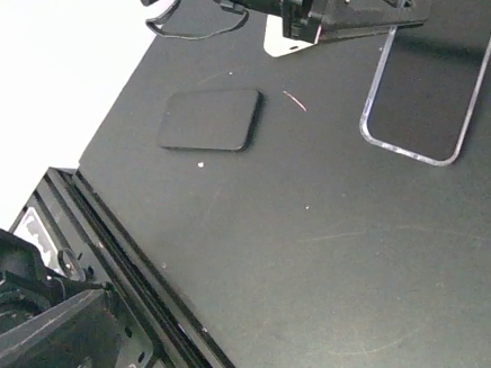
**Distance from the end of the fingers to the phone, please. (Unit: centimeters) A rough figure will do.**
Roughly 29 cm.

